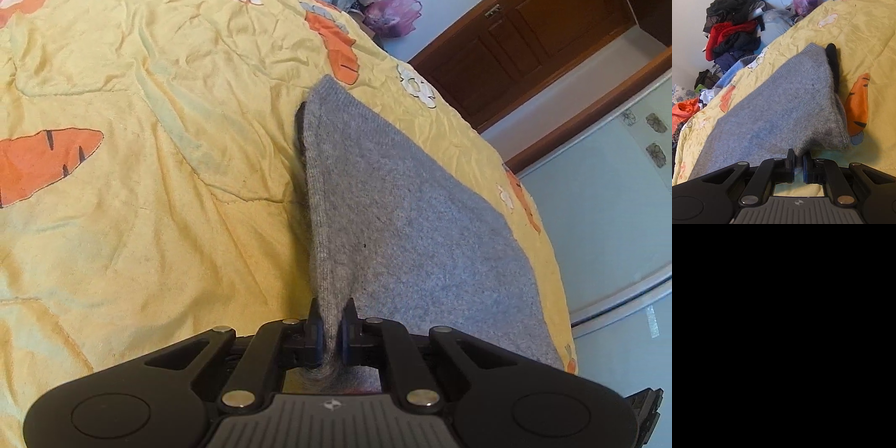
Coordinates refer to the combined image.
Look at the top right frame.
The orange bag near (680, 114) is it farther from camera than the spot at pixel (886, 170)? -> Yes.
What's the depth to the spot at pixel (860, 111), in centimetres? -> It's about 16.7 cm away.
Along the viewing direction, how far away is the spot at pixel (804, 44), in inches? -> 15.0 in or so.
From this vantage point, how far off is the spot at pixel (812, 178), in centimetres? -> Close to 9.3 cm.
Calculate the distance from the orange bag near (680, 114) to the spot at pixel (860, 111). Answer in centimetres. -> Roughly 111.8 cm.
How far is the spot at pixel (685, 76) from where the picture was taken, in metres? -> It's about 2.522 m away.
